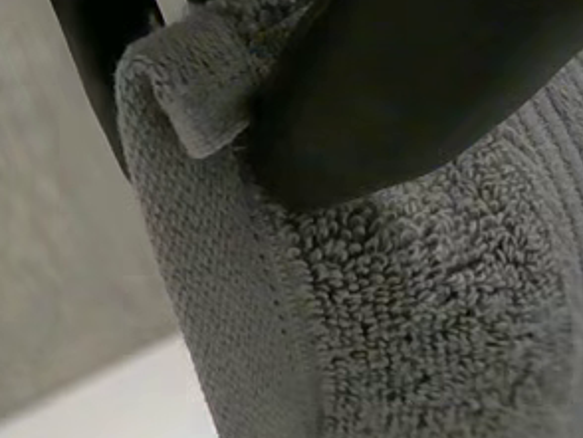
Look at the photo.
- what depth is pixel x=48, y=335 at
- 68.5 centimetres
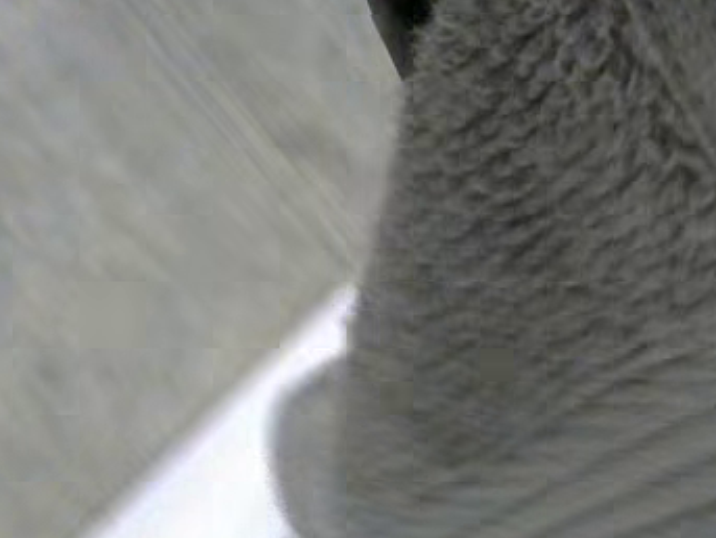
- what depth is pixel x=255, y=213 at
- 62.8 centimetres
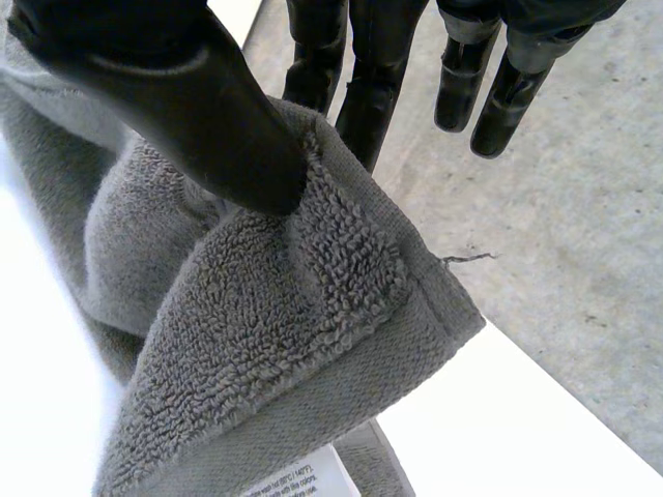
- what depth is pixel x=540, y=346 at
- 63.8 centimetres
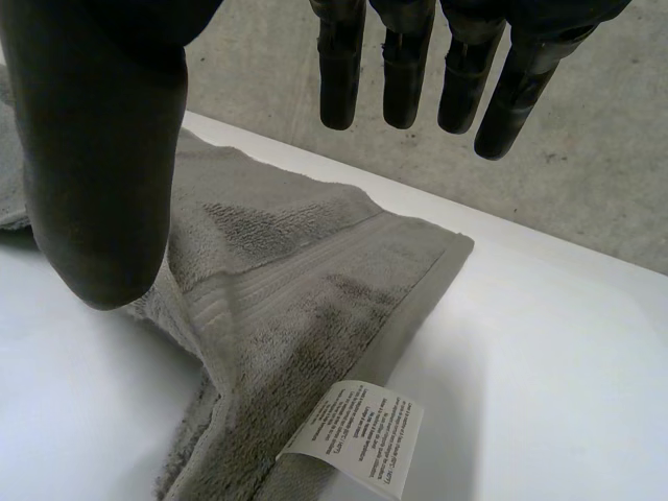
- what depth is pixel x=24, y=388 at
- 17.6 centimetres
